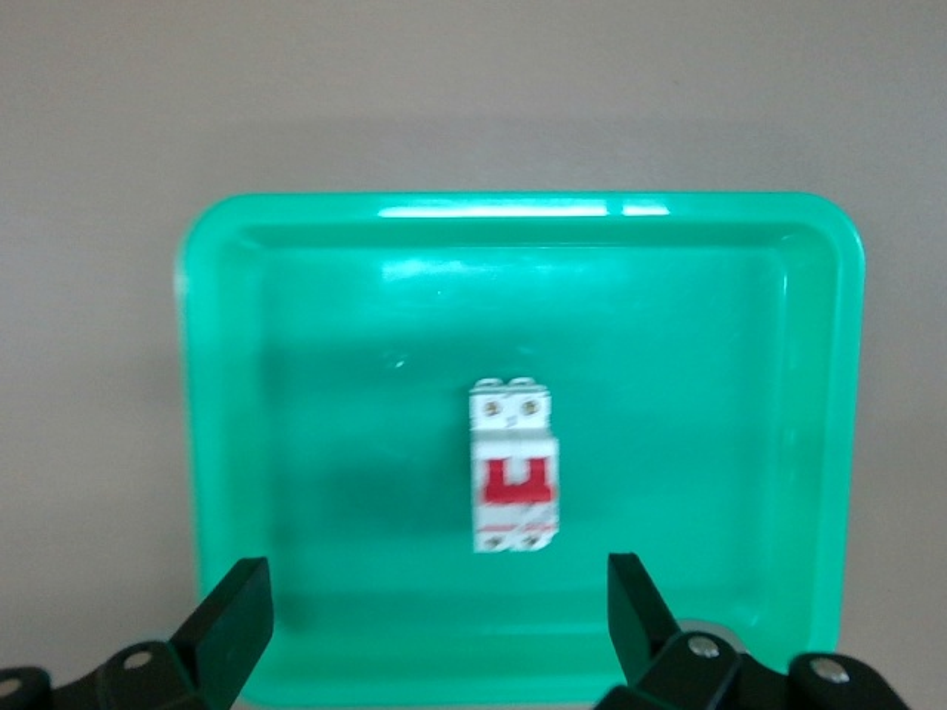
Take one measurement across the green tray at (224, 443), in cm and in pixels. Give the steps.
Real span ≈ 33.8 cm
Edge pixels: (189, 451), (851, 446)
Span in pixels = √((851 − 189)² + (451 − 446)²) = 662 px
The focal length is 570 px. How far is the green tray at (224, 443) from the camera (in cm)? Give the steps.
Depth = focal length × real span / span in pixels = 570 × 33.8 / 662 = 29.1 cm
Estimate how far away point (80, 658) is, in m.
0.32
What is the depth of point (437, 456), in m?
0.31
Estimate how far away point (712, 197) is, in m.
0.27
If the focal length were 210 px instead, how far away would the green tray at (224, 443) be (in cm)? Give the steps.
Depth = focal length × real span / span in pixels = 210 × 33.8 / 662 = 10.7 cm
